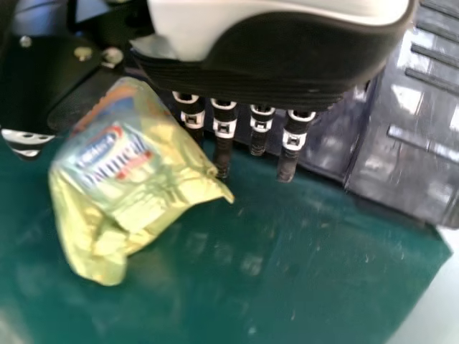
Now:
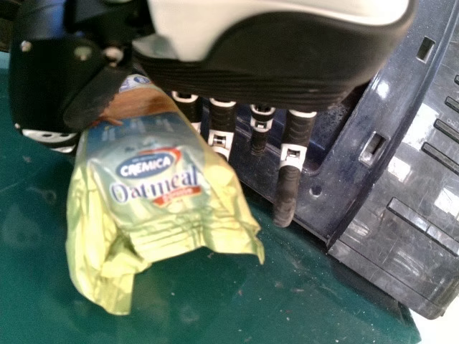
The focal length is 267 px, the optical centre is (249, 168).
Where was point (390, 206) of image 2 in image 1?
[389, 132]
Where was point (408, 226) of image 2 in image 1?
[410, 148]
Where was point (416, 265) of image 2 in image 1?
[428, 182]
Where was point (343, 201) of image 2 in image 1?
[349, 139]
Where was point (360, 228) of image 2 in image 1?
[368, 159]
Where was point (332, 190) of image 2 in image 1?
[336, 132]
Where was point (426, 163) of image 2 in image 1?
[413, 86]
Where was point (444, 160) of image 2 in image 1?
[429, 80]
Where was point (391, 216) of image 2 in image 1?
[393, 142]
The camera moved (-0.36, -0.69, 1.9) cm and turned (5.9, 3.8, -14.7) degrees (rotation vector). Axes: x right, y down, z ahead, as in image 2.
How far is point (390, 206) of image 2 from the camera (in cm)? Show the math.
Same point in image 1: (389, 132)
Lens distortion: too large to triangulate
Depth ≈ 15.6 cm
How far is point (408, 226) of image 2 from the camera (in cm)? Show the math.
Same point in image 1: (410, 148)
Lens distortion: too large to triangulate
Depth ≈ 15.2 cm
